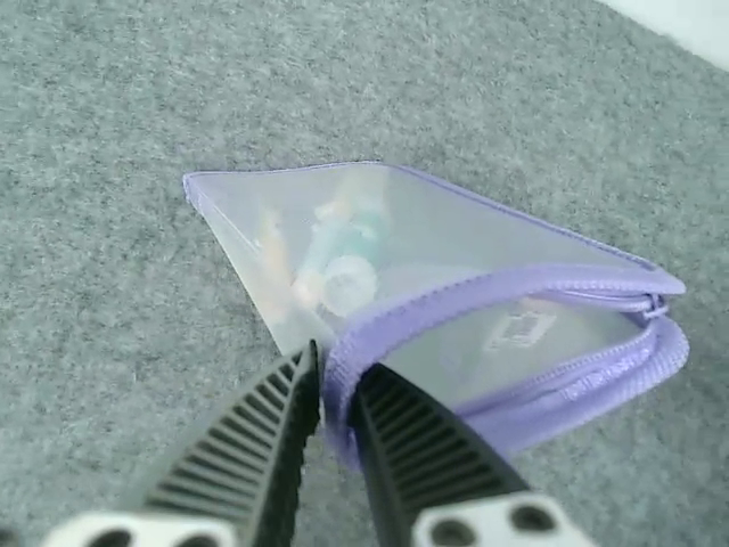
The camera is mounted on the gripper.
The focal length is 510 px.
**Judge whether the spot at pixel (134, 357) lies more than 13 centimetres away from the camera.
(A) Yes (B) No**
(A)

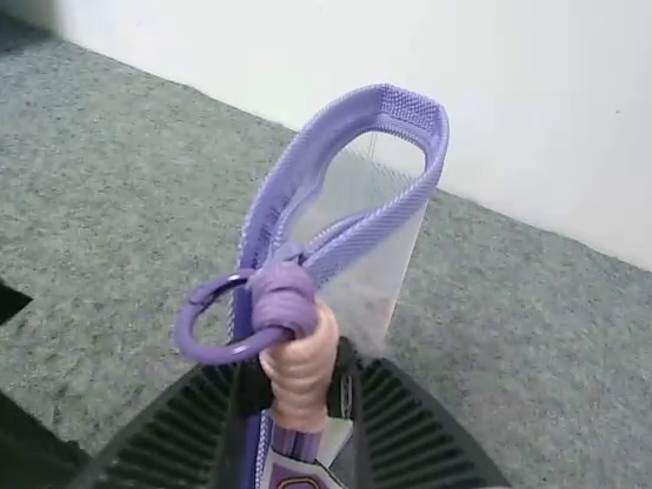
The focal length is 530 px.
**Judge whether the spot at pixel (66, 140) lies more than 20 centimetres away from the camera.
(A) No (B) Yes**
(B)

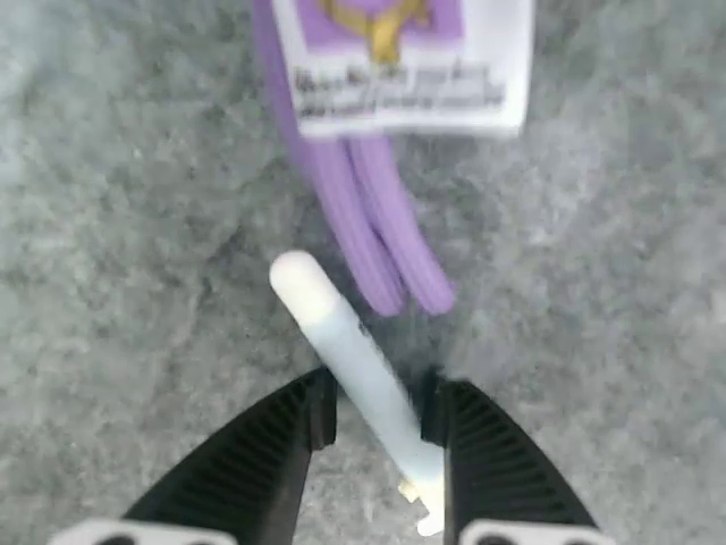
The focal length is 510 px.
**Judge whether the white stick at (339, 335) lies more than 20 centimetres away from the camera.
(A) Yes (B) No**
(B)

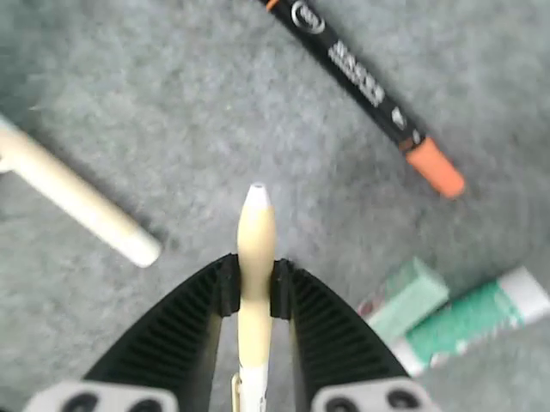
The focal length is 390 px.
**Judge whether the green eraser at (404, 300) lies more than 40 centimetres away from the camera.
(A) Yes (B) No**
(B)

